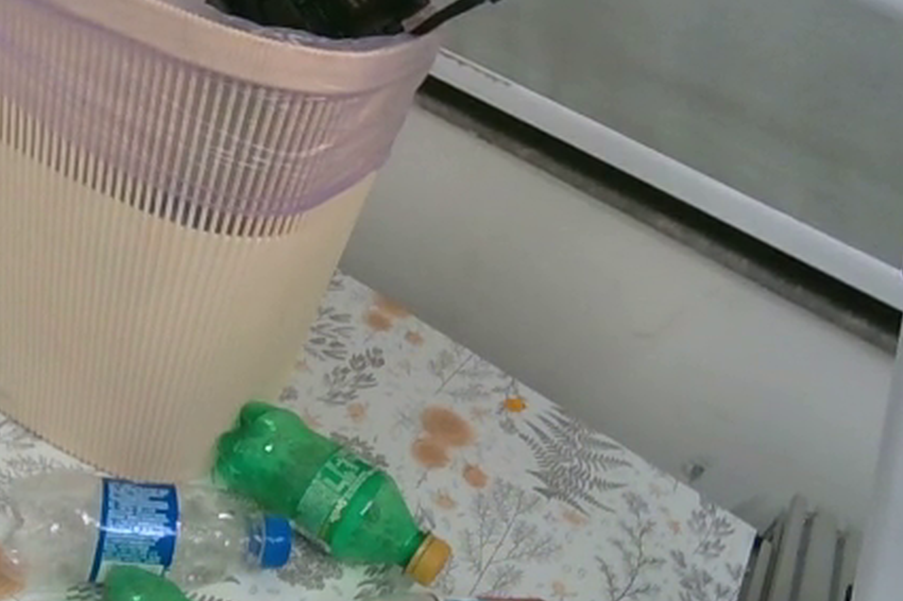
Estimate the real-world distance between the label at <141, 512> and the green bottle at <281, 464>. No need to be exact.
4 in
